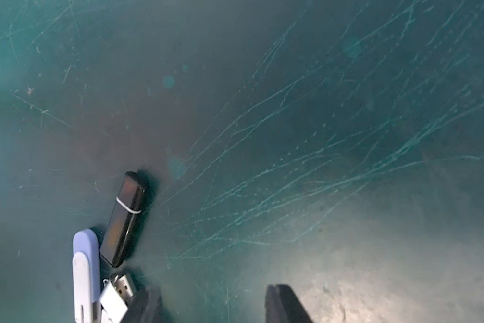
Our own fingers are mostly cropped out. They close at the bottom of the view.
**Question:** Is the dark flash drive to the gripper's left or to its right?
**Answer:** Left

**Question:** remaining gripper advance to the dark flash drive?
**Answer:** 9.4 cm

